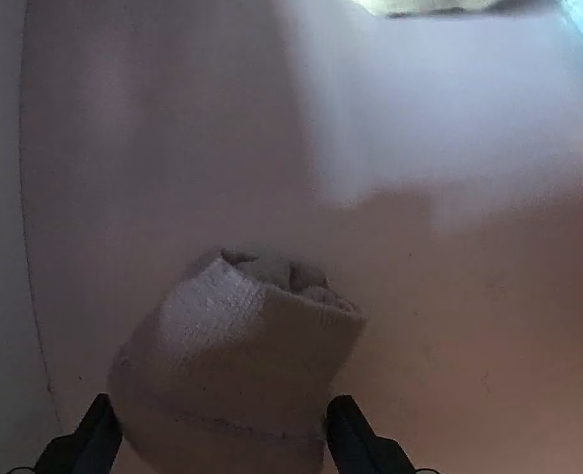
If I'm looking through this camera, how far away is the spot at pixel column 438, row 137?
Around 14.5 centimeters.
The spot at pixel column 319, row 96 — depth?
Looks like 14.2 centimeters.
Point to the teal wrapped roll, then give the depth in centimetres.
I can't spot any teal wrapped roll.
